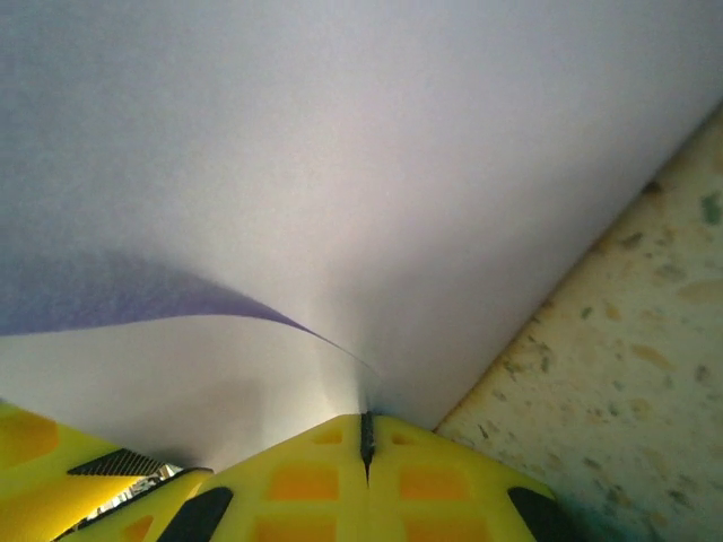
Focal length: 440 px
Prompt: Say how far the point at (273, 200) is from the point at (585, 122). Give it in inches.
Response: 1.7

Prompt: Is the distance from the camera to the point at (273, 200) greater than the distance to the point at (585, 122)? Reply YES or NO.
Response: YES

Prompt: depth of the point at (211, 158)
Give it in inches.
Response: 2.4

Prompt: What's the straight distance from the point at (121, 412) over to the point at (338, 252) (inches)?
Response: 2.2

